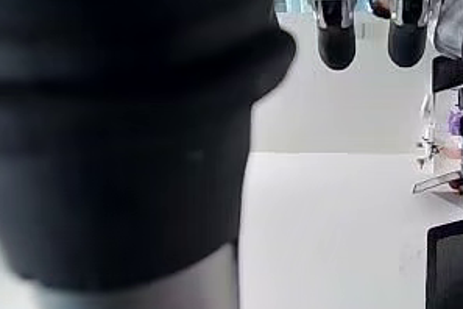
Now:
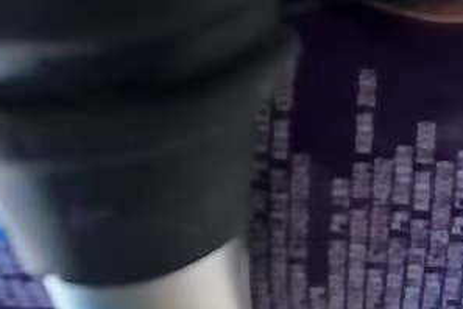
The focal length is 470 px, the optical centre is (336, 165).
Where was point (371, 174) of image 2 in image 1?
out of view
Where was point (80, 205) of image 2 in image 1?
on the gripper
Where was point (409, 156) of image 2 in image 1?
out of view
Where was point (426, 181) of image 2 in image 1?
out of view
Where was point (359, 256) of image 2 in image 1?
out of view
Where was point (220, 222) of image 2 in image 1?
on the gripper
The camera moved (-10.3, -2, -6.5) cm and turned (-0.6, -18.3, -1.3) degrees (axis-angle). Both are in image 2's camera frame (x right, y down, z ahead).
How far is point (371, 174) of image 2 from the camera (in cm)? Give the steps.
Same point in image 1: out of view, so can't triangulate
Depth by eye ≈ 7.7 cm
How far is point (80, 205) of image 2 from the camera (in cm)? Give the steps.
Same point in image 1: it moves with the camera, so can't triangulate
Depth by eye ≈ 5.3 cm
